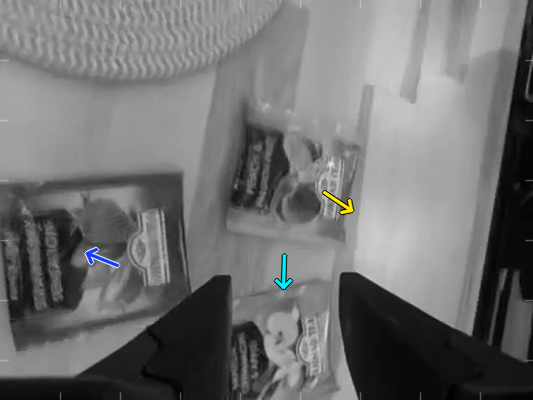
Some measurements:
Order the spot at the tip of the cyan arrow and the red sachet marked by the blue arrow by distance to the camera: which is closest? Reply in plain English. Going with the red sachet marked by the blue arrow.
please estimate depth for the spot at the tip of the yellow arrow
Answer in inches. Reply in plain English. The spot at the tip of the yellow arrow sits about 10.0 inches away.
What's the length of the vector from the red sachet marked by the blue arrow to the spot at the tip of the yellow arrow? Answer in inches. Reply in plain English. The distance is about 5.7 inches.
